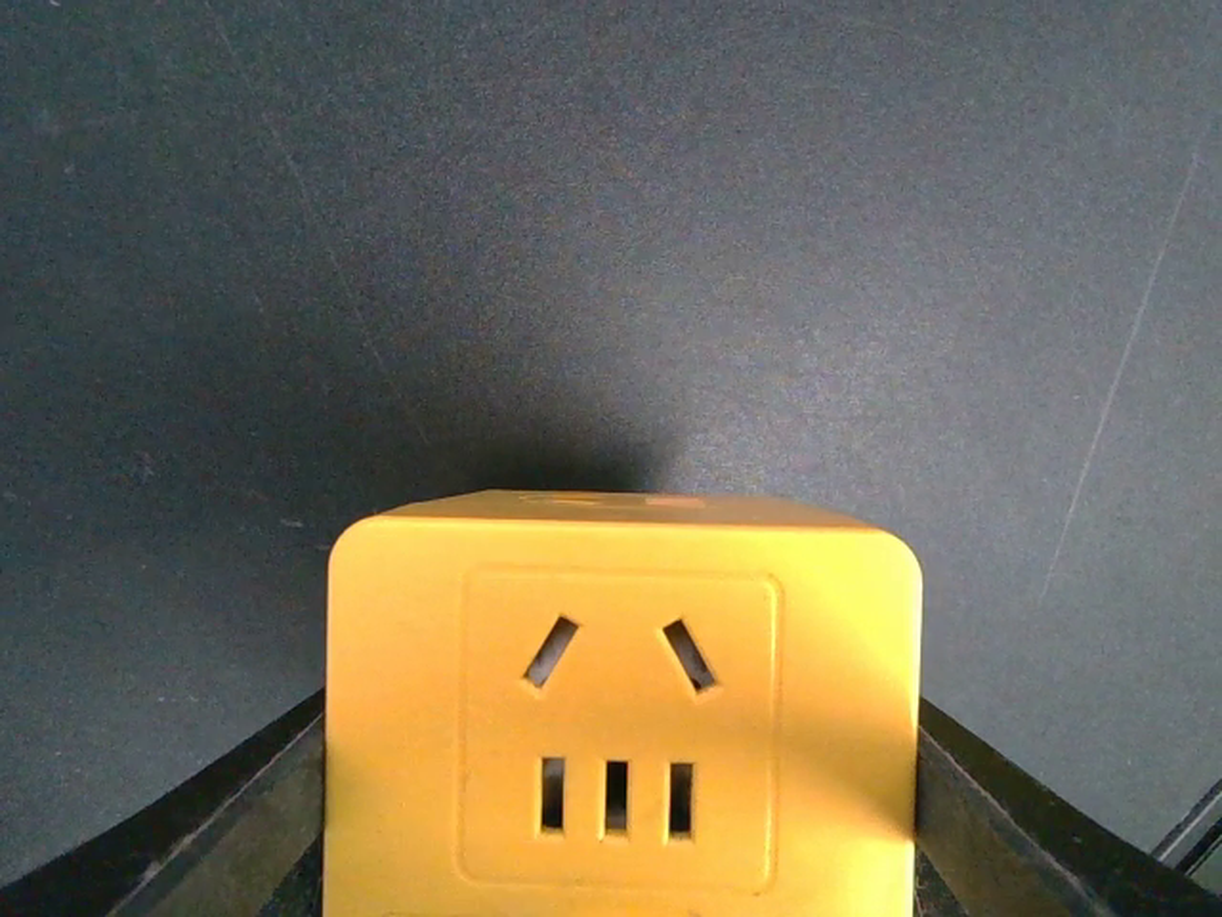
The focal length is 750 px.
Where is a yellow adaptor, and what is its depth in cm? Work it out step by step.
Pixel: (608, 702)
Opposite edges: (327, 703), (917, 703)
Apparent size = 917 - 327 = 590 px
True size ~ 5.7 cm
Depth = focal length * true size / apparent size = 750 * 5.7 / 590 = 7.2 cm
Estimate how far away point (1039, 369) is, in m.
0.175
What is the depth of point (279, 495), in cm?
12.5
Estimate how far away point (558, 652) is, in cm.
7.2
